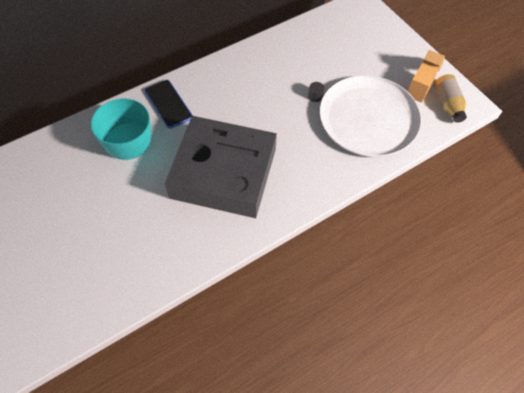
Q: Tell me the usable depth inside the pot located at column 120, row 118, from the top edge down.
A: 0.073 metres.
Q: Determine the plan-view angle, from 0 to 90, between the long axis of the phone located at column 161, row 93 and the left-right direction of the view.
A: 59°.
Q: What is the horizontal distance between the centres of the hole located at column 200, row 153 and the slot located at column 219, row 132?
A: 0.067 metres.
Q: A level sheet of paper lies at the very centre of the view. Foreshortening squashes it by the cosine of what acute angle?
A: 29°.
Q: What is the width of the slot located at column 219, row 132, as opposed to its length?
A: 0.016 metres.
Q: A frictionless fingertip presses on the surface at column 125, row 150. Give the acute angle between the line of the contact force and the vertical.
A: 82°.
